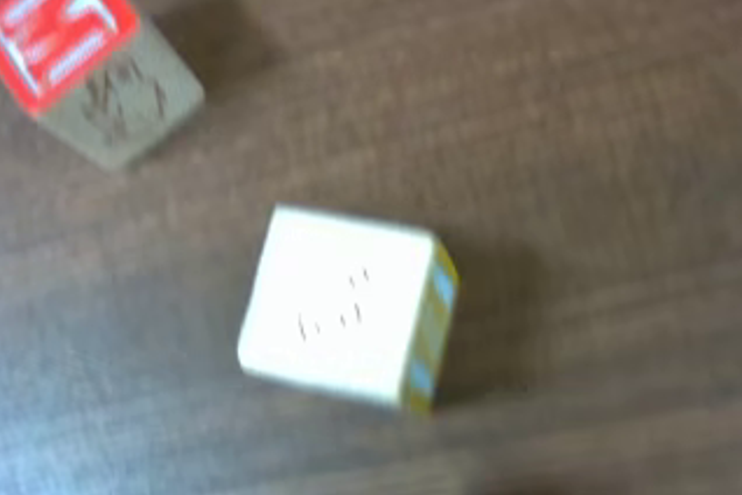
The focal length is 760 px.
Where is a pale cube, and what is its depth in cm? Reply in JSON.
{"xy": [355, 276], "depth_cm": 13.4}
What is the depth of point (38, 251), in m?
0.186
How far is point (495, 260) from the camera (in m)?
0.161
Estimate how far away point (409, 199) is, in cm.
16.8
